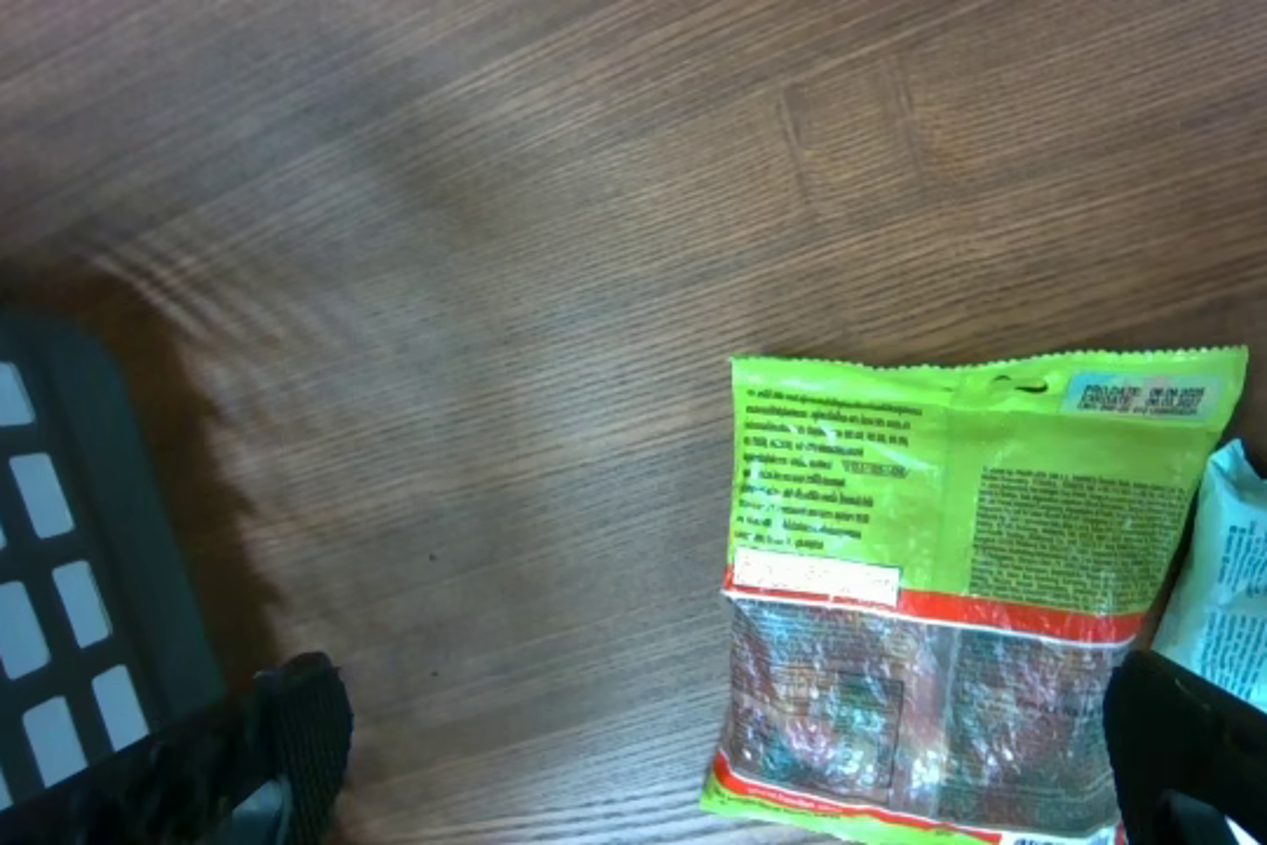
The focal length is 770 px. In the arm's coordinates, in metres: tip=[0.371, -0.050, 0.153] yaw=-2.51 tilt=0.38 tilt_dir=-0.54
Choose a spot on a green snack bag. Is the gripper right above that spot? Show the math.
Green snack bag: at (960, 494)
Spot straight below the gripper: (799, 492)
Gap right in the image ~ 0.047 m
Gap up in the image ~ 0.002 m
Image right, in the arm's axes = (cos(yaw), sin(yaw)) = (cos(-2.51), sin(-2.51)) = (-0.807, -0.590)
Image up, in the arm's axes = (-sin(yaw), cos(yaw)) = (0.590, -0.807)
Move = gap right * image right + gap up * image up = 0.047 * (-0.807, -0.590) + 0.002 * (0.590, -0.807) = (-0.037, -0.029) m
Target = tip + move = (0.371, -0.050) + (-0.037, -0.029) = (0.334, -0.079) m
Length of the move = sqrt((-0.037)**2 + (-0.029)**2) = 0.047 m
Lined up (within 0.02 m)? 0.047 >= 0.02, so no
